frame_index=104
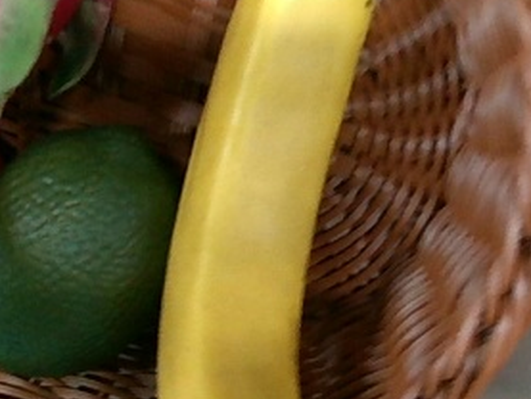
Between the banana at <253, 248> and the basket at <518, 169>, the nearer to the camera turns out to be the basket.
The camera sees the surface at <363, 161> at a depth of 0.24 m.
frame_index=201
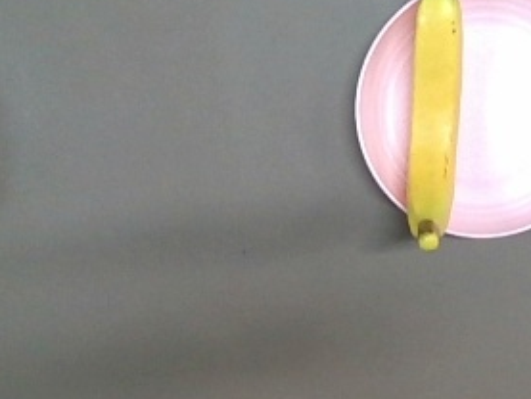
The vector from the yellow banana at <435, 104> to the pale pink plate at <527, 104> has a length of 0.11 m.
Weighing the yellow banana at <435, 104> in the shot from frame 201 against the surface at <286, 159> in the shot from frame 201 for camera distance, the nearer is the yellow banana at <435, 104> in the shot from frame 201.
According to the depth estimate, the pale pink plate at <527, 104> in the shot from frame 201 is 0.56 m from the camera.
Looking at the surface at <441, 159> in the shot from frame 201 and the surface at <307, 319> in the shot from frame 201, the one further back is the surface at <307, 319> in the shot from frame 201.
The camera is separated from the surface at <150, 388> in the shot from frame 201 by 0.66 m.
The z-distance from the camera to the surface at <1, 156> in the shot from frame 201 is 0.65 m.
